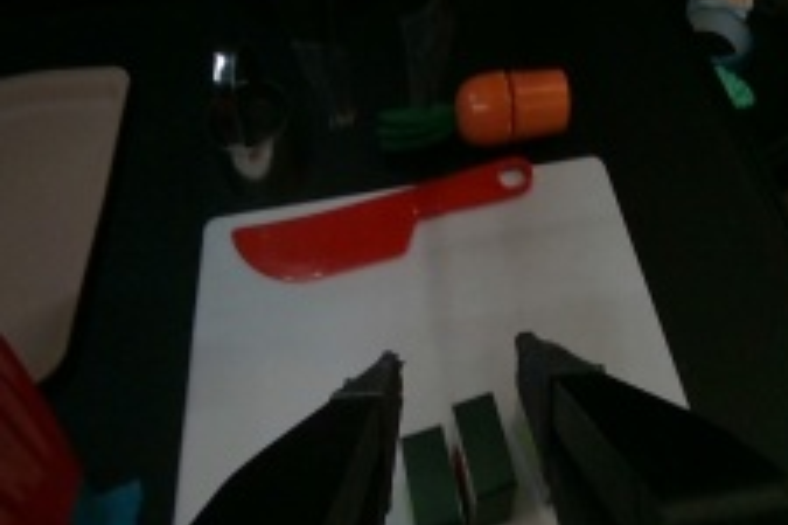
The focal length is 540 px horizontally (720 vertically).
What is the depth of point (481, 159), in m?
0.36
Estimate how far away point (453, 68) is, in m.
0.40
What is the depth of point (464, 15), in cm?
43.2
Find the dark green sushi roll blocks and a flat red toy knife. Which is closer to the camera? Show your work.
Dark green sushi roll blocks: pixel (432, 484), depth ≈ 22.3 cm
Flat red toy knife: pixel (369, 225), depth ≈ 33.1 cm
Depths: 22.3 < 33.1
Closer: dark green sushi roll blocks
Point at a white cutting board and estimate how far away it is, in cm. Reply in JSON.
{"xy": [302, 358], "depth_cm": 29.3}
